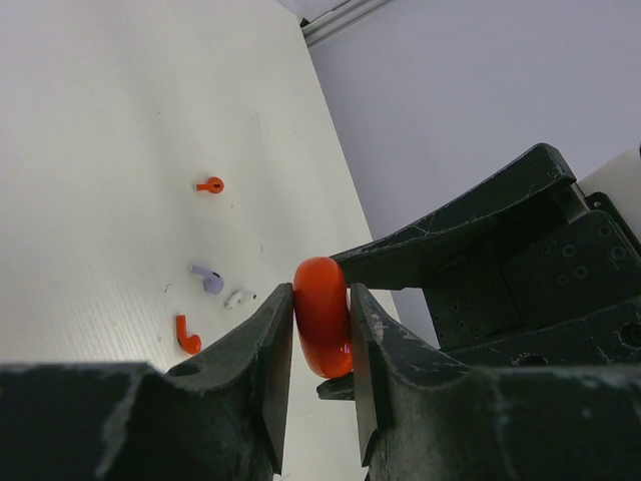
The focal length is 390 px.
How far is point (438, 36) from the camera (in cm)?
70.7
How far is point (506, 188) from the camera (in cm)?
17.1
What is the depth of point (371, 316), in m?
0.108
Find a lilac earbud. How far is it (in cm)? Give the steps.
Position in the image: (212, 281)
Edge pixels: (194, 264), (220, 291)
Span in the image = √((220 - 194)² + (291 - 264)²) = 37 px
Real span ≈ 3.1 cm
Distance = focal length · real span / span in the image = 390 · 3.1 / 37 = 32.7 cm
